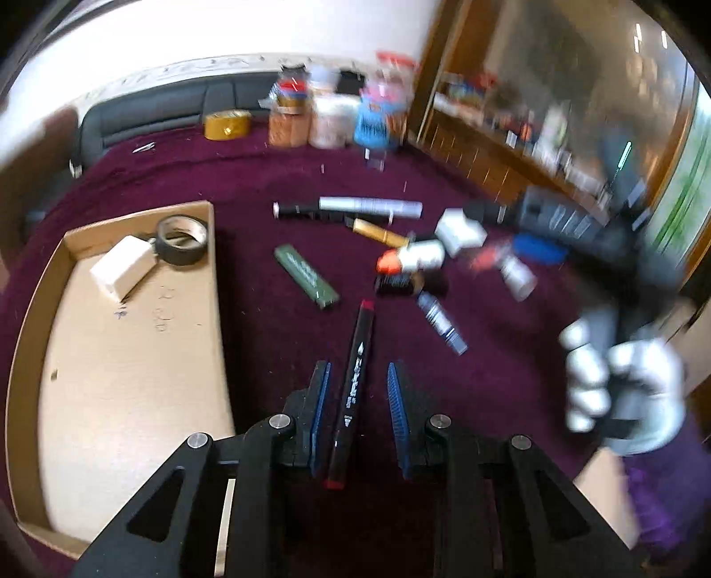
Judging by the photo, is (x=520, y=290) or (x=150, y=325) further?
(x=520, y=290)

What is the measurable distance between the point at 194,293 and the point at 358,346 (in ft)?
0.474

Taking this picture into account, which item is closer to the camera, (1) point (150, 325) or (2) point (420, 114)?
(1) point (150, 325)

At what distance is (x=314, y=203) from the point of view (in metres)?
0.332

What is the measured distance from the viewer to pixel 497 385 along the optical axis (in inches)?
8.19

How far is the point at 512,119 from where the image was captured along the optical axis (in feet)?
2.864

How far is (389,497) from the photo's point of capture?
136 mm

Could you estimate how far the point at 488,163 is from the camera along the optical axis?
956 mm

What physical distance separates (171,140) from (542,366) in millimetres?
773

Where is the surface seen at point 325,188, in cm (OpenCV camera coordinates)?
(-4.3, -15.9, 36.4)

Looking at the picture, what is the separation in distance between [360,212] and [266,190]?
0.134 m

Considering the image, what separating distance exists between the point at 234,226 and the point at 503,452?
11.84 inches

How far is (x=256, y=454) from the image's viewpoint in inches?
2.39

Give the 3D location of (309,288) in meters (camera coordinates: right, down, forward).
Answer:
(-0.038, -0.010, 0.221)

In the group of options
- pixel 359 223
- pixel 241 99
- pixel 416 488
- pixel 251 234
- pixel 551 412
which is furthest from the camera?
pixel 241 99

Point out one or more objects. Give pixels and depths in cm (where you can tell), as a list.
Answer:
- maroon cloth [249, 178]: 34.8 cm
- gold tube [380, 234]: 30.2 cm
- silver pen [371, 207]: 32.2 cm
- white cube [460, 231]: 29.4 cm
- tape roll [182, 240]
- cardboard box [133, 378]: 14.0 cm

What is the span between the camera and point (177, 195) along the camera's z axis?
0.293m

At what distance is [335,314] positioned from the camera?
8.79 inches
